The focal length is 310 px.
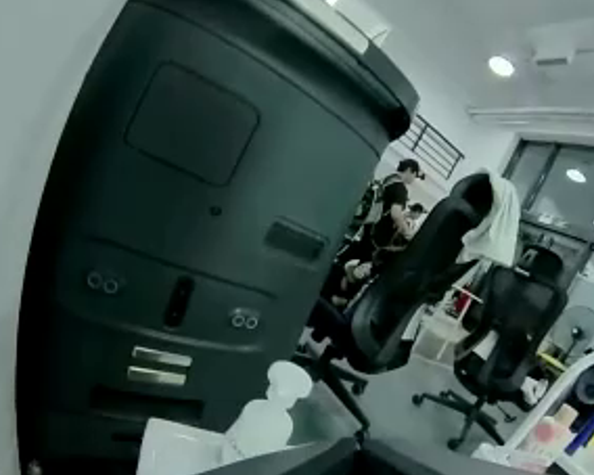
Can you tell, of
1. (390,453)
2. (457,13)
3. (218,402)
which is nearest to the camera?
(390,453)

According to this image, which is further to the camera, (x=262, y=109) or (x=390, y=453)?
(x=262, y=109)

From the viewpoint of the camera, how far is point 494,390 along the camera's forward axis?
1210 millimetres

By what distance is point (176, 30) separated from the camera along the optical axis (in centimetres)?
38.6

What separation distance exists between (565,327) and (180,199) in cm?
460.7

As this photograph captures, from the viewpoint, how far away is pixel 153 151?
0.418 m

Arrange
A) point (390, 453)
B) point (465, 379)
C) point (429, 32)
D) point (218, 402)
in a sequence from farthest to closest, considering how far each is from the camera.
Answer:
1. point (429, 32)
2. point (465, 379)
3. point (218, 402)
4. point (390, 453)

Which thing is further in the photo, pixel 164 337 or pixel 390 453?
pixel 164 337

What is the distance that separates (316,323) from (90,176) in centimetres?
88.5

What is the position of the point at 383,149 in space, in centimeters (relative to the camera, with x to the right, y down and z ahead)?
(16.2, -17.3, 58.8)

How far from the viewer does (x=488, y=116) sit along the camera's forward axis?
5.634 metres

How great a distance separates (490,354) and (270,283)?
134.0 cm

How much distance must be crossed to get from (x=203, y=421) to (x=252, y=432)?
0.396 meters

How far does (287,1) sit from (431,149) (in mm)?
6498

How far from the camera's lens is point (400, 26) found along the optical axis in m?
5.189

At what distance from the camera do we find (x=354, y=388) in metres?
1.468

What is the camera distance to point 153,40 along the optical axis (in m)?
0.383

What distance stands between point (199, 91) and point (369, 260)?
3.097 ft

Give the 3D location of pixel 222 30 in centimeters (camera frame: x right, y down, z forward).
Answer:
(-10.8, -27.8, 40.2)

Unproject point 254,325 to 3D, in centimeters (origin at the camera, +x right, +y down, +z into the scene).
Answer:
(-7.8, 15.2, 54.6)

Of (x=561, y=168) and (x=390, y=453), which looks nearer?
(x=390, y=453)

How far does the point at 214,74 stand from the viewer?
415 mm

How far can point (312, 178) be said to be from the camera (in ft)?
1.680
